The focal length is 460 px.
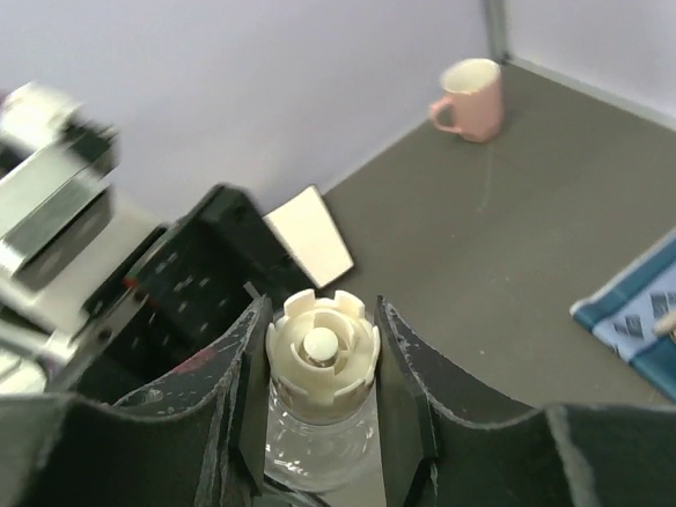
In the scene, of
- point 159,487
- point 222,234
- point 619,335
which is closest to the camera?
point 159,487

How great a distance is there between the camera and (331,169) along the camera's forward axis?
857 mm

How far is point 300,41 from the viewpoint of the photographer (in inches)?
27.29

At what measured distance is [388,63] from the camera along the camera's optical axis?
0.789 meters

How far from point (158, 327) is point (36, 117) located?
0.094m

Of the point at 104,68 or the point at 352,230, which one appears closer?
the point at 104,68

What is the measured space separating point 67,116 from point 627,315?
55.9 cm

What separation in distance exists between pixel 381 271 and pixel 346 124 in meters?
0.305

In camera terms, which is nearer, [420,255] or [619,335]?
[619,335]

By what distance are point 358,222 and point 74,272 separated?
593 millimetres

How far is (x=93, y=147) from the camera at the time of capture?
0.153 m

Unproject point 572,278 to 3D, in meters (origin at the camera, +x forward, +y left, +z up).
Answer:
(0.557, -0.290, -0.031)

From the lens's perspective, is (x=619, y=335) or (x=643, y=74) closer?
(x=619, y=335)

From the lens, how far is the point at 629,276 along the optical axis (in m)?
0.530

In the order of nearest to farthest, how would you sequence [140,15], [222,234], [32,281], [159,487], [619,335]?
[159,487] → [32,281] → [222,234] → [619,335] → [140,15]

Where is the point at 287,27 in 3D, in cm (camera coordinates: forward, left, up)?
(67.2, 7.5, 33.9)

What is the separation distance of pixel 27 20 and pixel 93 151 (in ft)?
1.729

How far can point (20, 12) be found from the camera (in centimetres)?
51.9

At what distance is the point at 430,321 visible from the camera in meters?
0.596

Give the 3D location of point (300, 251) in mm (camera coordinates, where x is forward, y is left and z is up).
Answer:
(732, 60, 3)

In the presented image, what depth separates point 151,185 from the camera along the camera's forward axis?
0.715 m

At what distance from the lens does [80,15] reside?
547 mm
